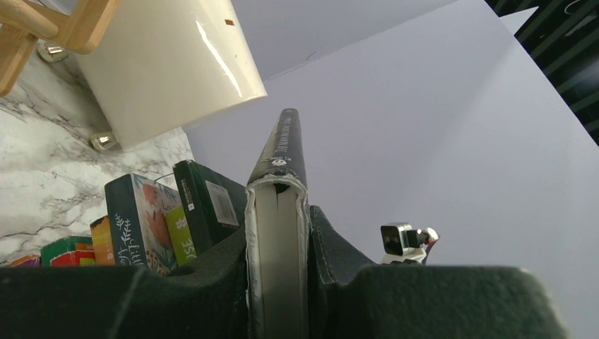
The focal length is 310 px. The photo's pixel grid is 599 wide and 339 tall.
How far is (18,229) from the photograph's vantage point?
0.884 feet

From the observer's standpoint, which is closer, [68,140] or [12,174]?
[12,174]

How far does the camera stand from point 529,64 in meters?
0.785

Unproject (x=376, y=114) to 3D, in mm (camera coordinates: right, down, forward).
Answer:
(197, -157, 820)

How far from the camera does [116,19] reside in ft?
1.179

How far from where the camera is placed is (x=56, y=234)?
0.306 m

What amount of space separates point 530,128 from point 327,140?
19.98 inches

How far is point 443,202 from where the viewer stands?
0.757 meters

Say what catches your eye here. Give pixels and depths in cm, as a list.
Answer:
- drum [169,63]: 37.6 cm
- shelf [42,28]: 27.1 cm
- black book [286,152]: 10.3 cm

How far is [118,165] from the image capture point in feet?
1.510

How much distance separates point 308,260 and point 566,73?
9.285 feet

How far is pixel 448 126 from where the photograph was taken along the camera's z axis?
0.786m

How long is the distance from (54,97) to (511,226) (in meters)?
0.912

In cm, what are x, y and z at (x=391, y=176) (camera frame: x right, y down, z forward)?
(22.9, 0.7, 78.6)

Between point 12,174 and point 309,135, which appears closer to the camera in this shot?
point 12,174

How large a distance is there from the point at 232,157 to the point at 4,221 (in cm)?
59.9

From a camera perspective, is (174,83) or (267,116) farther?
(267,116)

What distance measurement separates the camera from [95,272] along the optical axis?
3.3 centimetres
